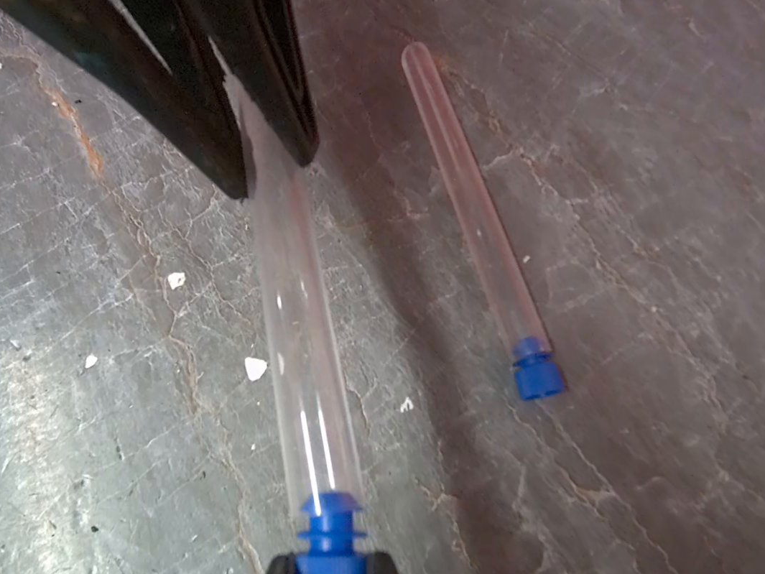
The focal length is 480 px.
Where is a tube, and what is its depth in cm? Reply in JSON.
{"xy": [486, 239], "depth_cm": 19.9}
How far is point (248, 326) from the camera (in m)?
0.193
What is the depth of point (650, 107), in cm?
23.6
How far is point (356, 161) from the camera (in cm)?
22.2
